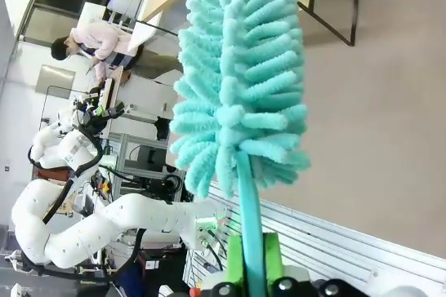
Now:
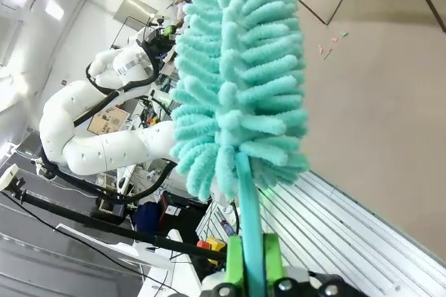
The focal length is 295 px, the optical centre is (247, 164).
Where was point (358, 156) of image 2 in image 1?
[304, 178]
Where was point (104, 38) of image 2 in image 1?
[31, 114]
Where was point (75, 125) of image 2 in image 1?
[45, 223]
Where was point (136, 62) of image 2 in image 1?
[79, 145]
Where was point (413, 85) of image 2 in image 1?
[334, 103]
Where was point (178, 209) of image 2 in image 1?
[156, 261]
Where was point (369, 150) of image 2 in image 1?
[312, 171]
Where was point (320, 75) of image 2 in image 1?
hidden
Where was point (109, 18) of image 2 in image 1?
[31, 92]
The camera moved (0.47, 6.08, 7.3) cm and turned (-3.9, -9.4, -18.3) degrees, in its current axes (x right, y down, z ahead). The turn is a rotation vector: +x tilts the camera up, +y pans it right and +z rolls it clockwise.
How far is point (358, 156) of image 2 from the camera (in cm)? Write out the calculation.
In image 1: (304, 178)
Lens distortion: too large to triangulate
Depth by eye ≈ 54.7 cm
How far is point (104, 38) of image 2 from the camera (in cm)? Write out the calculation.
In image 1: (31, 114)
Lens distortion: too large to triangulate
Depth by eye ≈ 524.1 cm
